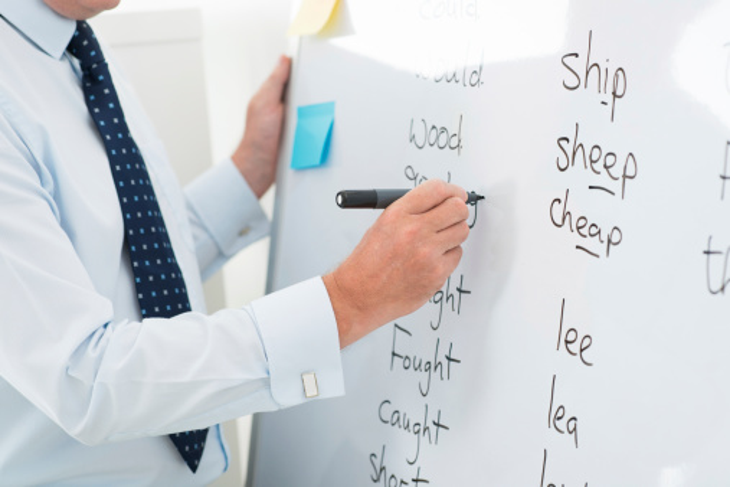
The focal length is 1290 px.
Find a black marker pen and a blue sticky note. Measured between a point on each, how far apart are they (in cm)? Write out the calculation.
Black marker pen: pixel (382, 198), depth ≈ 117.6 cm
Blue sticky note: pixel (313, 134), depth ≈ 140.7 cm
Offset in the image plane ≈ 10.6 cm
Depth offset = 140.7 − 117.6 = 23.1 cm
Distance = √(offset in the image plane² + depth offset²) = √(10.6² + 23.1²) = 25.4 cm
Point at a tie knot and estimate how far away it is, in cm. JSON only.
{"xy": [85, 46], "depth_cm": 135.7}
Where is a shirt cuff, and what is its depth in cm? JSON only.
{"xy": [300, 343], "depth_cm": 116.0}
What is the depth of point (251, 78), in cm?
179.9
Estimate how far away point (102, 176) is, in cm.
129.9
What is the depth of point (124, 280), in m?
1.296
